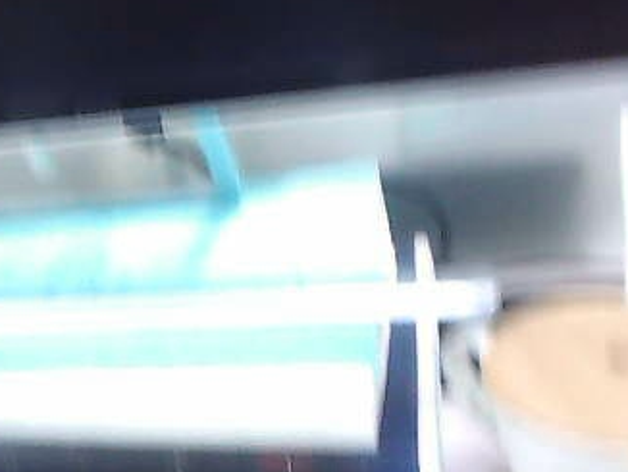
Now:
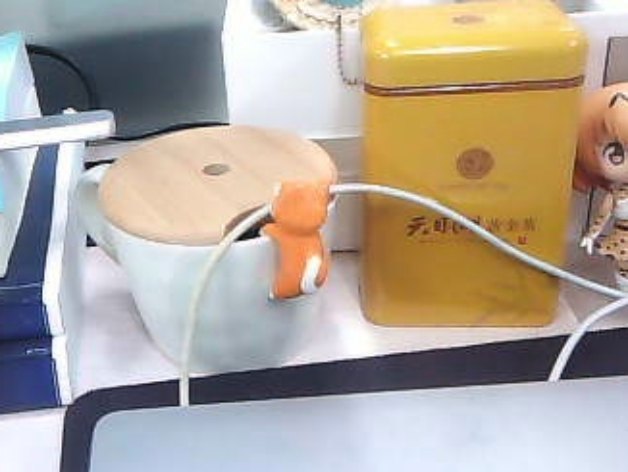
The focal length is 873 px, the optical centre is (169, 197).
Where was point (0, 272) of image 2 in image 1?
[373, 442]
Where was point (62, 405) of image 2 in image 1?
out of view
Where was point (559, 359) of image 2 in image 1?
out of view
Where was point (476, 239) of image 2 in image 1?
out of view
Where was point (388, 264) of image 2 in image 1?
out of view
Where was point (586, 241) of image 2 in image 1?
out of view
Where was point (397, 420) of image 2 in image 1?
out of view
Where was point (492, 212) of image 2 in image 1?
out of view
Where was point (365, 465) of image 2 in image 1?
out of view
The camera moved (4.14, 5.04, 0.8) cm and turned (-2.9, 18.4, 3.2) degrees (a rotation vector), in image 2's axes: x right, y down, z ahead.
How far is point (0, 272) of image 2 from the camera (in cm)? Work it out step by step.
Same point in image 1: (373, 442)
Lens distortion: small
Without the rotation = (373, 442) rotated by (2.9, -18.4, -3.2) degrees = (100, 386)
Parallax in y = 386 - 272 = 114 px
Pixels from centre = 386 - 197 = 189 px
Depth = (focal length * move down - pixels from centre * move ahead) / parallax = (873 * 5.04 - 189 * 0.8) / 114 = (4399.92 - 151.2) / 114 = 4248.72 / 114 = 37.3 cm
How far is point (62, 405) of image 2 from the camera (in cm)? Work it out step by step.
Same point in image 1: out of view, so can't triangulate
Depth ≈ 37.1 cm
